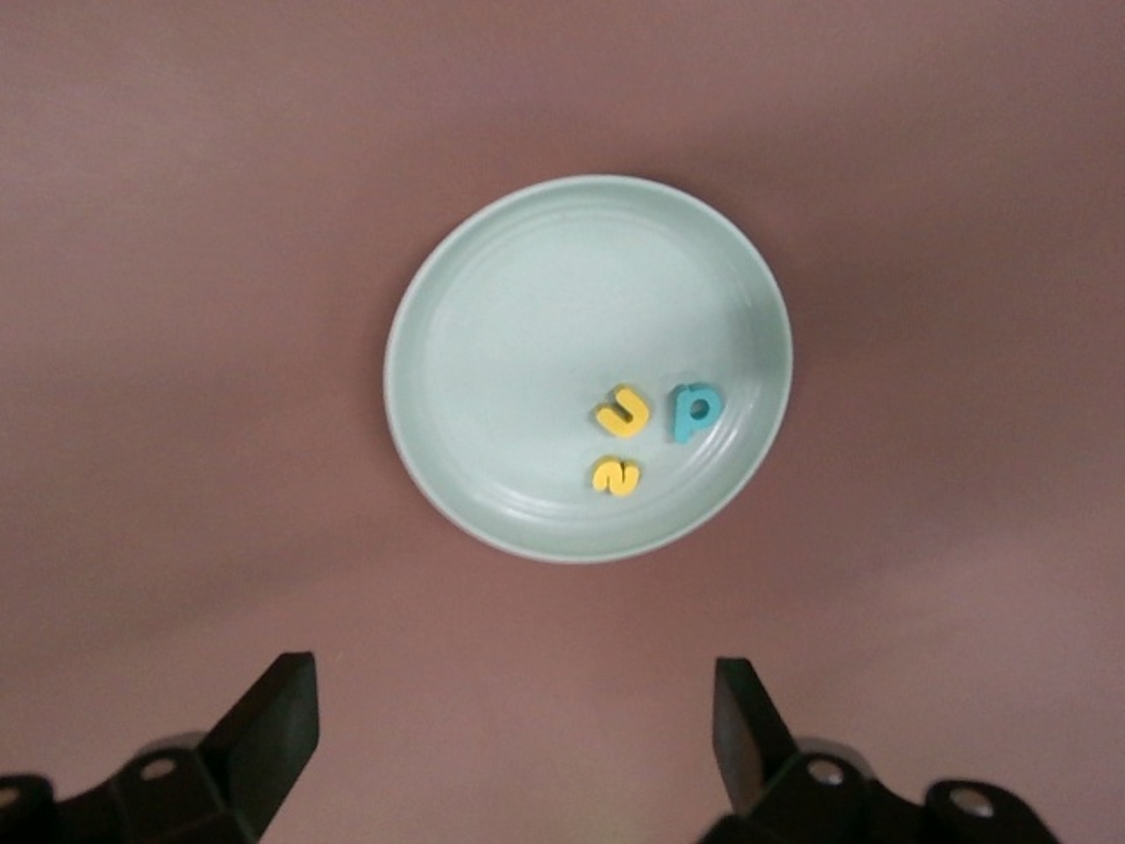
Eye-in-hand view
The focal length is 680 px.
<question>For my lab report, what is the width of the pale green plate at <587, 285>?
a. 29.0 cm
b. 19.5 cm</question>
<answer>b</answer>
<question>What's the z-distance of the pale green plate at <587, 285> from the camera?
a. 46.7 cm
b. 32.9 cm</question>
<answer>b</answer>
